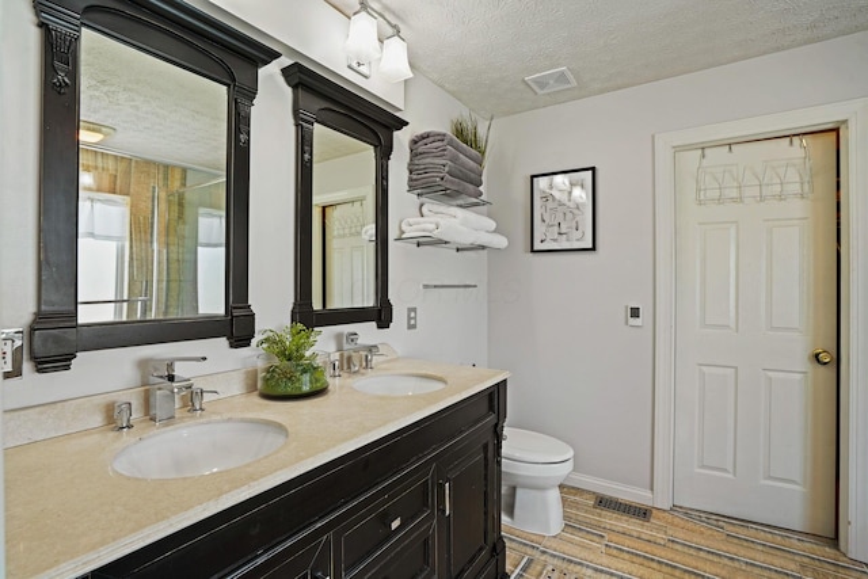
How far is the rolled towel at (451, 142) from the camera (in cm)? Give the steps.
Opposite edges: (409, 143), (483, 156)
Actual size: about 36.3 cm
Size in pixels = sqrt((483 - 409)^2 + (156 - 143)^2) = 75 px
Focal length: about 460 px
Depth = focal length * actual size / size in pixels = 460 * 36.3 / 75 = 222.6 cm
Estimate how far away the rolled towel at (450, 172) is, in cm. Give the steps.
Opposite edges: (407, 166), (481, 178)
Actual size: about 36.1 cm
Size in pixels = sqrt((481 - 407)^2 + (178 - 166)^2) = 75 px
Depth = focal length * actual size / size in pixels = 460 * 36.1 / 75 = 221.4 cm
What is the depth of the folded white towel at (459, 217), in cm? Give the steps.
Opposite edges: (421, 206), (496, 226)
Actual size: about 39.5 cm
Size in pixels = sqrt((496 - 421)^2 + (226 - 206)^2) = 78 px
Depth = focal length * actual size / size in pixels = 460 * 39.5 / 78 = 232.9 cm
